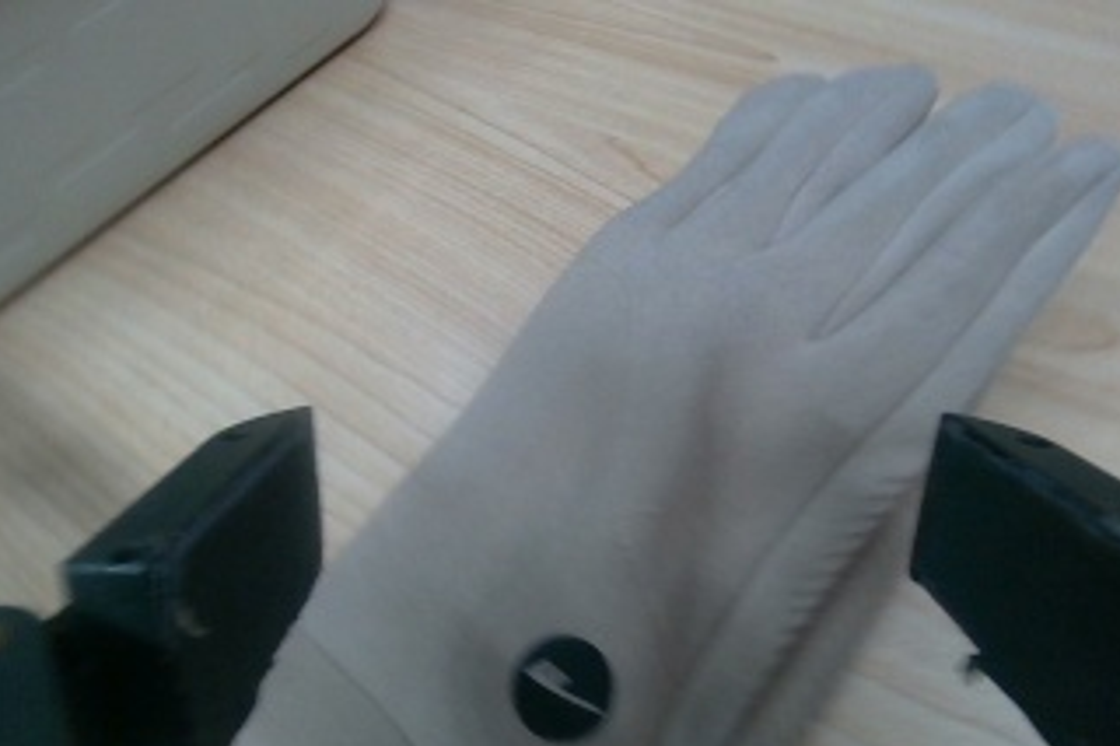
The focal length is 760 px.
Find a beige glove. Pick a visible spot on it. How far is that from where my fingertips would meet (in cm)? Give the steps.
Where the fingertips would meet: pixel (601, 464), depth ~ 11.2 cm
Beige glove: pixel (540, 656), depth ~ 11.9 cm
Forward = object depth - fingertip depth = 11.9 - 11.2 = 0.7 cm
Right of the fingertips ~ -0.9 cm
Down from the fingertips ~ 3.1 cm
Total distance = sqrt(forward**2 + right**2 + down**2) = sqrt(0.7**2 + (-0.9)**2 + 3.1**2) = 3.3 cm
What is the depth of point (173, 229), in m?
0.229
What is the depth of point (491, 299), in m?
0.200
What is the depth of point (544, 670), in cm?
11.8
